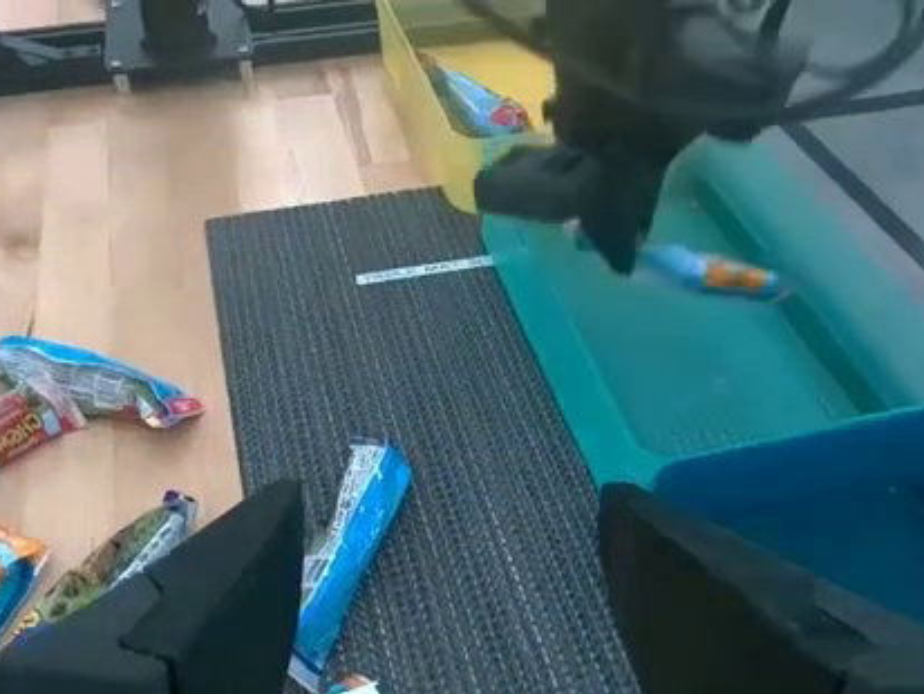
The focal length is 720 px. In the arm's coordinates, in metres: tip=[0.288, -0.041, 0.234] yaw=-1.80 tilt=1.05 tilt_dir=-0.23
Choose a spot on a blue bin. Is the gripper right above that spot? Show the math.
Blue bin: pixel (913, 502)
Going straight down, the gripper lands: below the picture
Offset right in the picture ~ 0.273 m
Offset up in the picture ~ 0.148 m
Picture right, in the arm's axes = (cos(yaw), sin(yaw)) = (cos(-1.80), sin(-1.80)) = (-0.227, -0.974)
Picture up, in the arm's axes = (-sin(yaw), cos(yaw)) = (0.974, -0.227)
Move = offset right * picture right + offset up * picture up = 0.273 * (-0.227, -0.974) + 0.148 * (0.974, -0.227) = (0.082, -0.299) m
Target = tip + move = (0.288, -0.041) + (0.082, -0.299) = (0.370, -0.340) m
Distance to move = sqrt(0.082**2 + (-0.299)**2) = 0.310 m
Lined up (within 0.02 m)? 0.310 >= 0.02, so no
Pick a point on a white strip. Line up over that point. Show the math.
White strip: pixel (372, 278)
Going straight down, the gripper lands: below the picture
Offset right in the picture ~ -0.019 m
Offset up in the picture ~ 0.321 m
Picture right, in the arm's axes = (cos(yaw), sin(yaw)) = (cos(-1.80), sin(-1.80)) = (-0.227, -0.974)
Picture up, in the arm's axes = (-sin(yaw), cos(yaw)) = (0.974, -0.227)
Move = offset right * picture right + offset up * picture up = -0.019 * (-0.227, -0.974) + 0.321 * (0.974, -0.227) = (0.317, -0.054) m
Target = tip + move = (0.288, -0.041) + (0.317, -0.054) = (0.605, -0.095) m
Distance to move = sqrt(0.317**2 + (-0.054)**2) = 0.322 m
Lined up before the move (within 0.02 m)? 0.322 >= 0.02, so no
